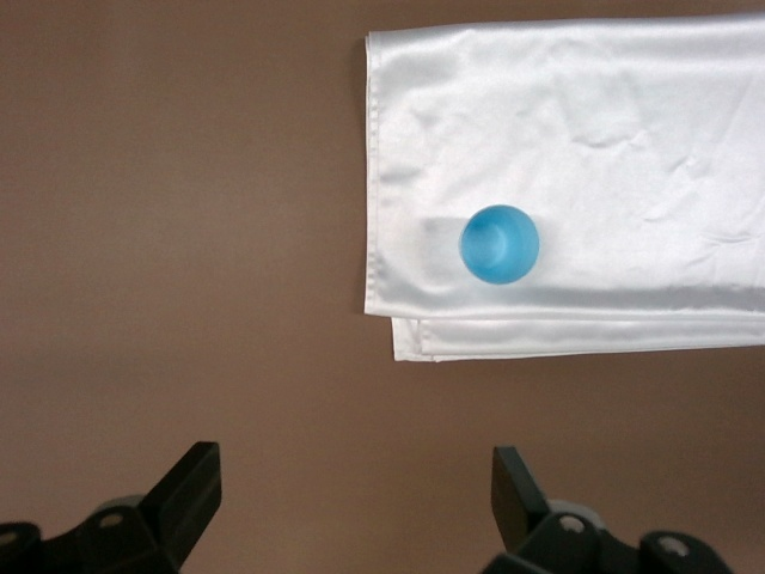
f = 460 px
Q1. Consider the cloth seen at (617, 130). Is the blue cup to its right or its left in the image?
A1. left

Q2. Is a gripper opening of 3.5 cm wide enough to fit around the blue cup?
A2. no

Q3. The blue cup won't move. To reach it, does the cloth seen at (617, 130) go up or down in the image?
A3. down

